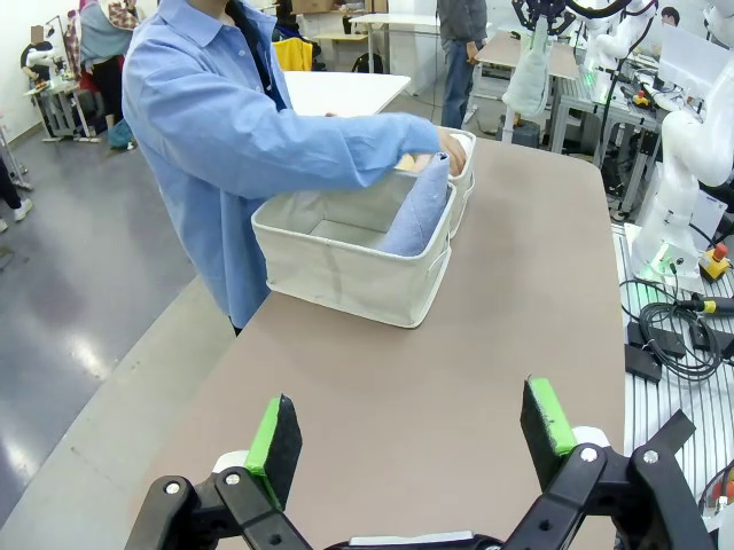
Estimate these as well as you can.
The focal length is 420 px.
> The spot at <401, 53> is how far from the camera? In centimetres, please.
380.7 cm.
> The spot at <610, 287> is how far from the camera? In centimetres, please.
68.0 cm.
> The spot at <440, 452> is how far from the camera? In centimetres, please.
48.5 cm.
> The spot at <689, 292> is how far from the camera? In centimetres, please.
83.5 cm.
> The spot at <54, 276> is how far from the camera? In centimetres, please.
213.9 cm.
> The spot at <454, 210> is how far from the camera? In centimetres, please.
71.3 cm.
